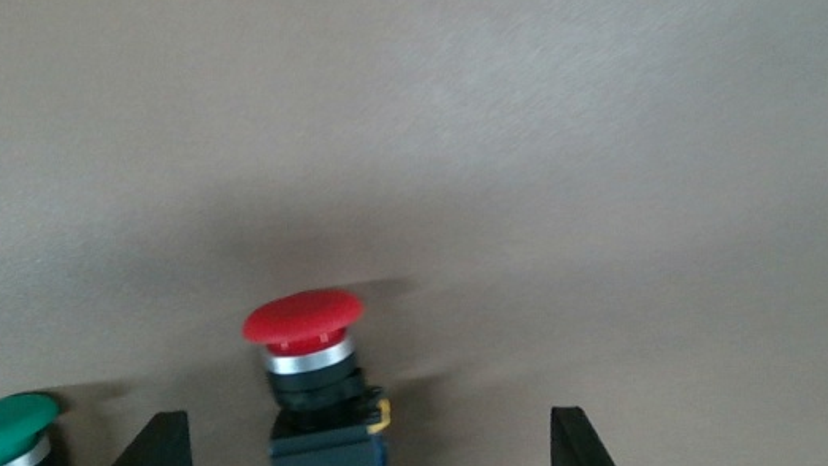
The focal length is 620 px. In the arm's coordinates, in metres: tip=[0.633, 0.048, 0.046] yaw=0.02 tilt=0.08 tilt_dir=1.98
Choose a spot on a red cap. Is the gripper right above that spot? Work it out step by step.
Red cap: pixel (303, 322)
Where the gripper would land: (384, 356)
Error right in the image ≈ -0.024 m
Error up in the image ≈ 0.019 m
Image right, in the arm's axes = (cos(yaw), sin(yaw)) = (cos(0.02), sin(0.02)) = (1.000, 0.020)
Image up, in the arm's axes = (-sin(yaw), cos(yaw)) = (-0.020, 1.000)
Move = error right × image right + error up × image up = -0.024 × (1.000, 0.020) + 0.019 × (-0.020, 1.000) = (-0.024, 0.019) m
New position = tip + move = (0.633, 0.048) + (-0.024, 0.019) = (0.609, 0.067) m
Distance to move = √((-0.024)² + 0.019²) = 0.031 m
Lined up (within 0.02 m)? 0.031 ≥ 0.02, so no
